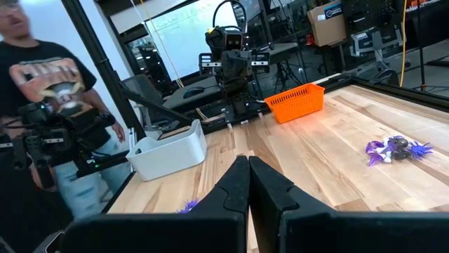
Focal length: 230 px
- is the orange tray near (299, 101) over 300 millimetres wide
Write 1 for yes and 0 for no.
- 0
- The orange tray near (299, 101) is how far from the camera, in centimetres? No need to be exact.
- I'd estimate 61 centimetres.
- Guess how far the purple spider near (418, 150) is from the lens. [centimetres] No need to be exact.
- Roughly 35 centimetres.
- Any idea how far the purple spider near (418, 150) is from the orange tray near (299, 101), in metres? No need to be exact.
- About 0.30 metres, straight-line.
